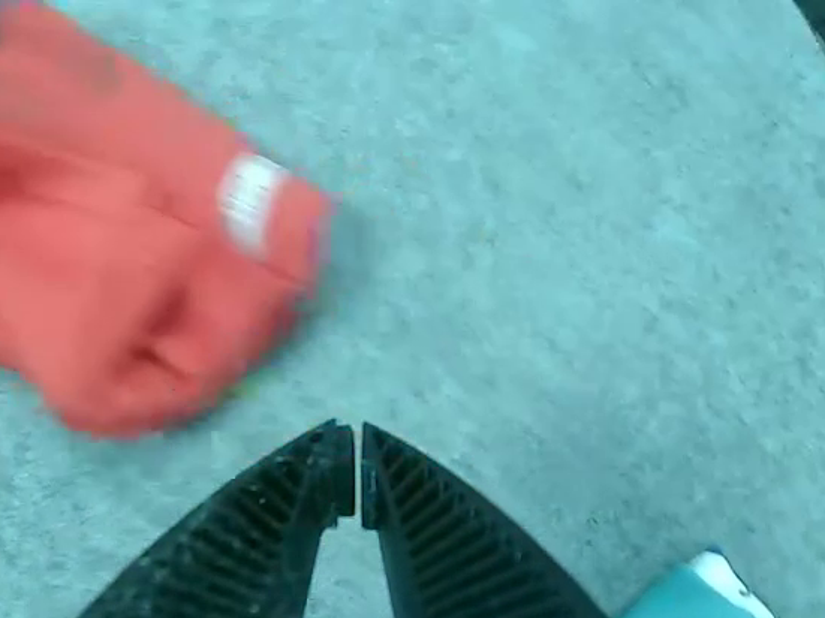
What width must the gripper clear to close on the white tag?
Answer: 1.9 cm.
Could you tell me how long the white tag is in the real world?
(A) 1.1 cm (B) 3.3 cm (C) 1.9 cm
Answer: B
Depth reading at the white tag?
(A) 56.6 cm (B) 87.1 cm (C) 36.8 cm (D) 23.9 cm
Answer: D
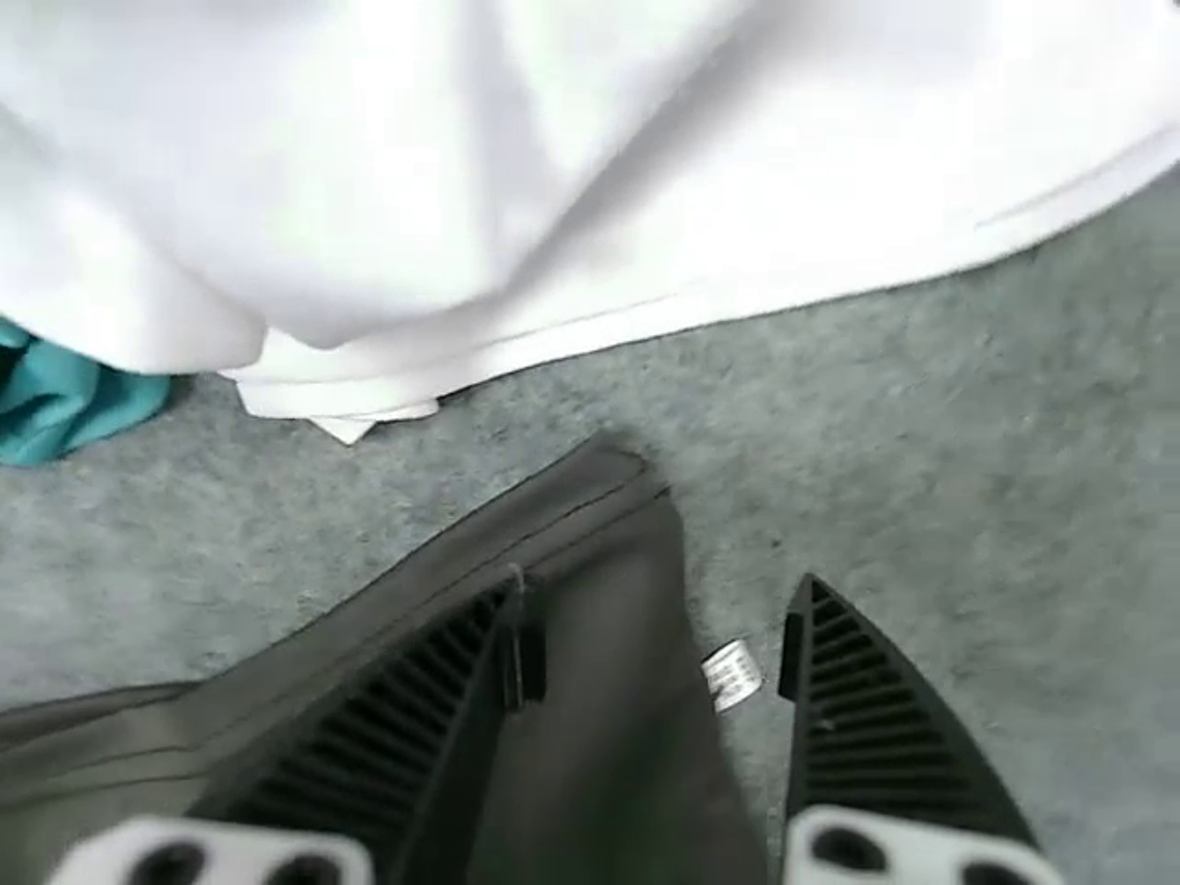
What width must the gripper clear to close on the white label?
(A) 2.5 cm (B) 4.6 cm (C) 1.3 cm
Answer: C
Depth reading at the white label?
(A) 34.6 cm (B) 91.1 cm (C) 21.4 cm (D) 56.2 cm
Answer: C
